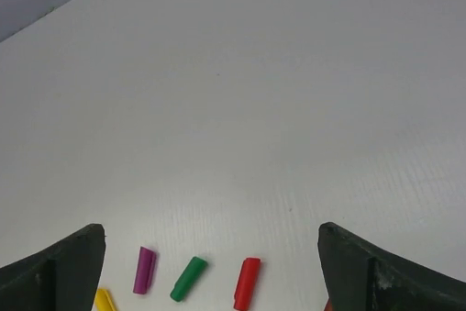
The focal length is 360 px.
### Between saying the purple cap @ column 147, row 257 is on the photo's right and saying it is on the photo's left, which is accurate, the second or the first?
the second

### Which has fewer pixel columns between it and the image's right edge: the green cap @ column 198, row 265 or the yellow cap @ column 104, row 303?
the green cap

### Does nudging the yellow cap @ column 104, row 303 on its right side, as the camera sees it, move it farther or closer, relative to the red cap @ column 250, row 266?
farther

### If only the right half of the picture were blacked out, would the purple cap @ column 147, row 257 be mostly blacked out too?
no

